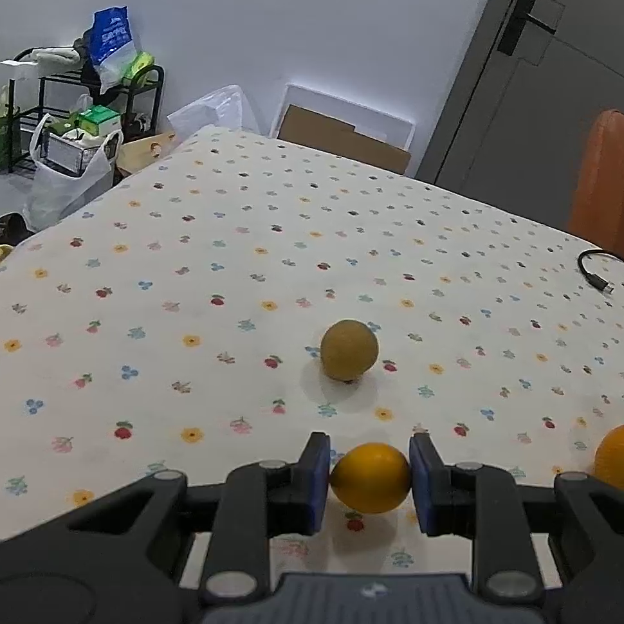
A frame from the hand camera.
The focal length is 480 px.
Question: Using the brownish round fruit at (349,350) as the baseline, is the small yellow-orange citrus farther from the camera or closer to it?
1) closer 2) farther
Answer: 1)

Question: Can you tell me if the brownish round fruit at (349,350) is narrow enough for a gripper that opens to 2 inches?
1) Yes 2) No
Answer: 1)

Question: To head to the small yellow-orange citrus, should the brownish round fruit at (349,350) move down or up in the image?
1) up 2) down
Answer: 2)

